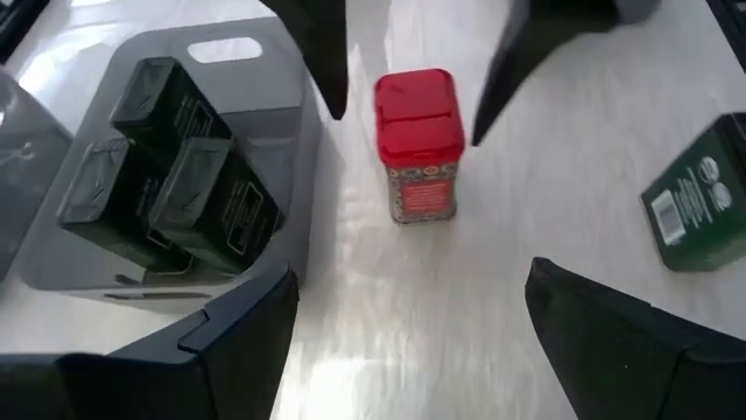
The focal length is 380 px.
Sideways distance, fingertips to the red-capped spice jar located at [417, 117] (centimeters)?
right by 1.1
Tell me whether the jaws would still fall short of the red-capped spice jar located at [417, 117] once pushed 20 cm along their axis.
No
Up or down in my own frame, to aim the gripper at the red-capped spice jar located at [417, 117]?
up
